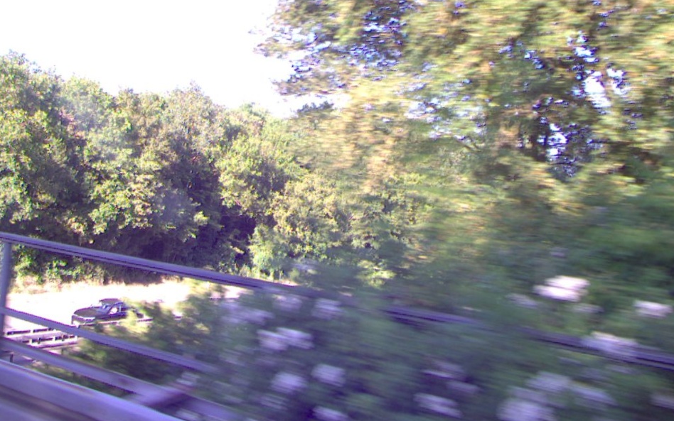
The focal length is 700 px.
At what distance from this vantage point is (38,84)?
4922 cm

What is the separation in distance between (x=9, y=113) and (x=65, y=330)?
64.0ft

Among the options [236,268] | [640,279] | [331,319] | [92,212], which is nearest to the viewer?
[331,319]

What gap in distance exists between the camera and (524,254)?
6.96 metres

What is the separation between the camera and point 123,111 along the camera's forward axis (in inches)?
2175

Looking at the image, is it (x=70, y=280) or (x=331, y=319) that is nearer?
(x=331, y=319)

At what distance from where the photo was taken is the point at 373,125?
9281 mm

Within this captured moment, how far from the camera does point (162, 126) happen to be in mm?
58332

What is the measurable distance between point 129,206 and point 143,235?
23.5ft

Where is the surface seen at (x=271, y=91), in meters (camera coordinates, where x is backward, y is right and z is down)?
(-15.76, -1.50, -2.57)

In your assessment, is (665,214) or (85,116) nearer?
(665,214)

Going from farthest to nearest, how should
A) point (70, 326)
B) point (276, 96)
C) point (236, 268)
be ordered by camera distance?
1. point (236, 268)
2. point (70, 326)
3. point (276, 96)

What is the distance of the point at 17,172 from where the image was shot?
145ft

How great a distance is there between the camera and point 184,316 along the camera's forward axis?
26.3 feet

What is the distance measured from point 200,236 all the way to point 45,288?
22560mm

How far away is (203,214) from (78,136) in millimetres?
20512

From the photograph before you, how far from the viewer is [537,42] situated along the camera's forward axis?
11.6 feet

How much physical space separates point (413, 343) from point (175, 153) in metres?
64.0

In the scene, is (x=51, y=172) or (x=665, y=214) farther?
(x=51, y=172)

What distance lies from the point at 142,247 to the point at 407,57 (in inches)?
2484

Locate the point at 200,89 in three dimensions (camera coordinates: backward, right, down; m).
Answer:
(-70.18, -13.89, -11.79)

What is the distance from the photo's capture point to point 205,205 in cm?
6928

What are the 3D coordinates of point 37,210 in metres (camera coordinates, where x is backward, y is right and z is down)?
(-44.97, -20.10, -0.02)
